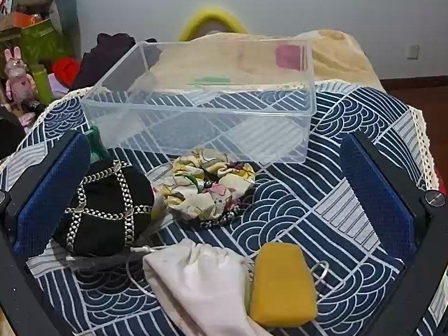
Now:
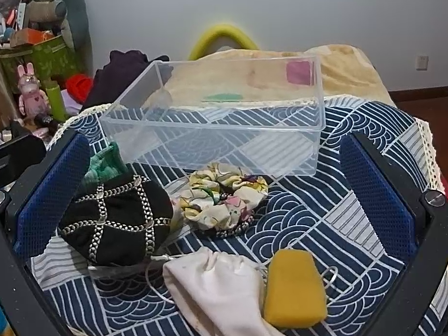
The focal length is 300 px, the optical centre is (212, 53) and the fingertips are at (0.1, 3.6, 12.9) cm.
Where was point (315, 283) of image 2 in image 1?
[304, 279]
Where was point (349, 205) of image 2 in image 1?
[340, 194]
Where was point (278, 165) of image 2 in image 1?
[266, 151]
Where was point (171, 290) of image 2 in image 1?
[152, 284]
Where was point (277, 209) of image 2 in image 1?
[265, 198]
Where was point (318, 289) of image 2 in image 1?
[308, 286]
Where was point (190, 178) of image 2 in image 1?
[174, 164]
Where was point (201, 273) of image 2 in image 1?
[183, 268]
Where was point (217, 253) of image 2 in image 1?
[201, 245]
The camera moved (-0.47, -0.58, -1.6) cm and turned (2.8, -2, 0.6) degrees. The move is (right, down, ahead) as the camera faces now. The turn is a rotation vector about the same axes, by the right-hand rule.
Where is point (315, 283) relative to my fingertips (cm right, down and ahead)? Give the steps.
Same point in image 1: (304, 279)
Lens distortion: too large to triangulate
Depth ≈ 15.9 cm
Right of the camera ≈ 7.4 cm
Down from the camera ≈ 16.5 cm
From the fingertips = (right, down, depth) - fingertips = (7.4, 16.5, 15.9) - (0.1, 3.6, 12.9) = (7.3, 12.9, 3.0) cm
If I closed now, would that point be between the fingertips? no
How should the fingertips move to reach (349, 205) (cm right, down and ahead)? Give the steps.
Same point in image 1: (340, 194)
Lens distortion: too large to triangulate
Depth ≈ 24.9 cm
Right of the camera ≈ 13.6 cm
Down from the camera ≈ 15.1 cm
From the fingertips = (right, down, depth) - fingertips = (13.6, 15.1, 24.9) - (0.1, 3.6, 12.9) = (13.5, 11.5, 12.0) cm
If I closed now, would that point be between the fingertips? no
